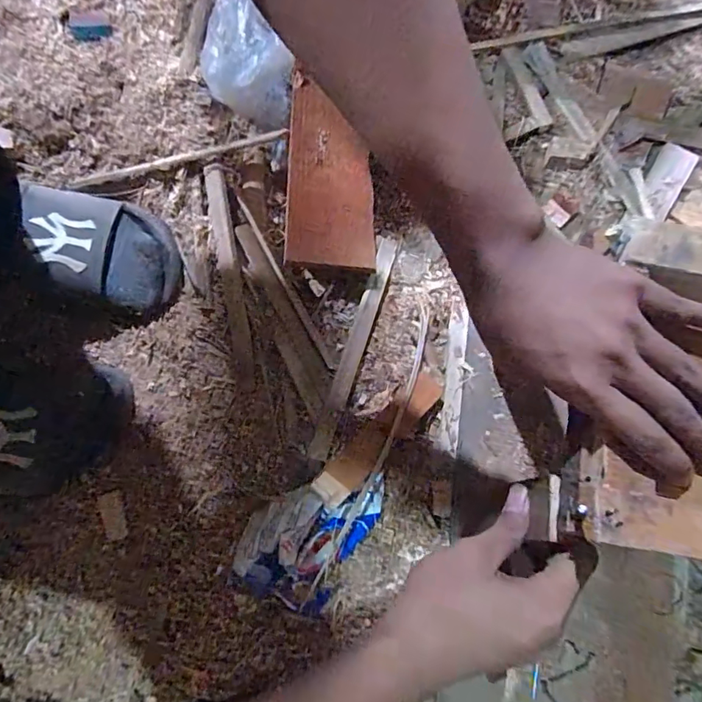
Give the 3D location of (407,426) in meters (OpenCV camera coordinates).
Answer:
(0.056, 0.074, 0.467)

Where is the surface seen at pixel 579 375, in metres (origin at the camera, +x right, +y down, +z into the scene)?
(0.121, 0.013, 0.254)

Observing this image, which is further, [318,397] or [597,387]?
[318,397]

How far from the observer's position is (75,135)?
0.51 meters

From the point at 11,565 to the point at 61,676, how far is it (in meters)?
0.11

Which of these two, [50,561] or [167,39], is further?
[167,39]

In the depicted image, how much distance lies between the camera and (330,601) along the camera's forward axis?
436mm

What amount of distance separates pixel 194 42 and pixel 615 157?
1.551 ft

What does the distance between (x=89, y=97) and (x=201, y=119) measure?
0.13m

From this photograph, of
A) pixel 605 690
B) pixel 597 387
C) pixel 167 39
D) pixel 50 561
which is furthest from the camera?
pixel 167 39

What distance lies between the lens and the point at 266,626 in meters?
0.42

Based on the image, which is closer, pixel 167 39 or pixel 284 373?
pixel 284 373

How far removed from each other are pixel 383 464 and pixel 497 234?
26.7 centimetres

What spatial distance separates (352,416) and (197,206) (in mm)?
268

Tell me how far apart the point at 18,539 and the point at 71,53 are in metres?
0.51

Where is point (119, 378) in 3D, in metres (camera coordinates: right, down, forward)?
(-0.231, 0.027, 0.477)

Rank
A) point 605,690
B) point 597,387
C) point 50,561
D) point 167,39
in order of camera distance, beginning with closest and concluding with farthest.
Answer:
1. point 597,387
2. point 605,690
3. point 50,561
4. point 167,39

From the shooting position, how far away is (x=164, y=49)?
1.742 feet

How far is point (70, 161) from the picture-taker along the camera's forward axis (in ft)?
1.68

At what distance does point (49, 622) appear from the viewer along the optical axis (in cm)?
43.1

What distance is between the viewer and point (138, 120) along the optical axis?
509mm

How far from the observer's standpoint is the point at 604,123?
0.51 meters

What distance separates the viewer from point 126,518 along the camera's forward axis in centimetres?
44.2
